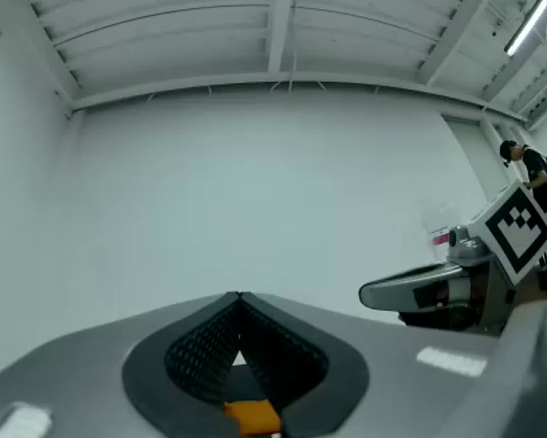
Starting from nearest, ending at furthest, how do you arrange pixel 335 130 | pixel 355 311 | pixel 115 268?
pixel 115 268
pixel 355 311
pixel 335 130

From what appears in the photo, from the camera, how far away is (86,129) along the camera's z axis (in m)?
1.183

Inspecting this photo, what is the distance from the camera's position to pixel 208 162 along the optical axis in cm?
130.6

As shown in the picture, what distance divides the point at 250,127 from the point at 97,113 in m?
1.431

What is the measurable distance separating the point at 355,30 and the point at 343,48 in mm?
199

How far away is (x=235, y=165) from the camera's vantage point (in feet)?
4.389

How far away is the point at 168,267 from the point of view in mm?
1059

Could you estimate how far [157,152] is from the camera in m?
1.256

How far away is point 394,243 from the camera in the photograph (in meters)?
1.390

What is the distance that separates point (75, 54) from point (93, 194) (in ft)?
3.943

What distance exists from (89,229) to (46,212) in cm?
40.4

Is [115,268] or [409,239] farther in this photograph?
[409,239]

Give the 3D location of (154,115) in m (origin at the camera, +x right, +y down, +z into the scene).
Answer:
(-0.950, -0.849, 1.344)

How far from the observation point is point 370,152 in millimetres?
1595

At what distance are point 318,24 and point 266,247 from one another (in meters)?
1.765

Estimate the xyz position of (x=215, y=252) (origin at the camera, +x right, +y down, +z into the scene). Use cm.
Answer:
(-33.6, 20.1, 114.5)

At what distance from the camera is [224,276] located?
111.4 centimetres

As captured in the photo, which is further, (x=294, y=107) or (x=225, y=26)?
(x=294, y=107)

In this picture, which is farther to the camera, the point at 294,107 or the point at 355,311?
the point at 294,107

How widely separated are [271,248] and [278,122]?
0.992 m

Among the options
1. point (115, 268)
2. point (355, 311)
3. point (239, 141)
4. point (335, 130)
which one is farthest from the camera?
point (335, 130)

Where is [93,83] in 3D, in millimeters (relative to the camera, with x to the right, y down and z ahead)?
(-1539, -1190, 1106)

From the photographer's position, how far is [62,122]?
1016 millimetres
